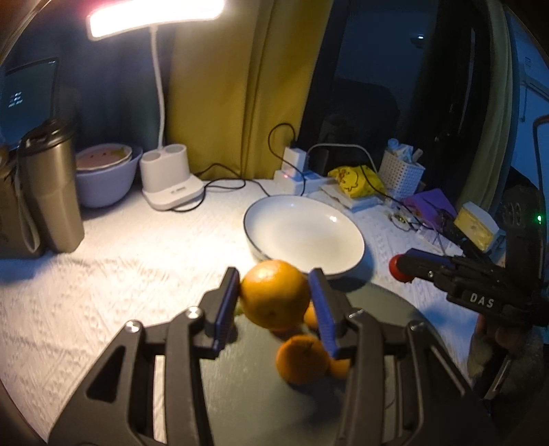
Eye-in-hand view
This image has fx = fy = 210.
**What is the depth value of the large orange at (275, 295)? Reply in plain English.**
Maybe 4.1 inches.

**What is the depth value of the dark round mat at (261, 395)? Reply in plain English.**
Maybe 5.1 inches.

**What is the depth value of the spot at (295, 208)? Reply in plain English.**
Maybe 14.0 inches.

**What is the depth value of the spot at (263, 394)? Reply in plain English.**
Maybe 5.1 inches.

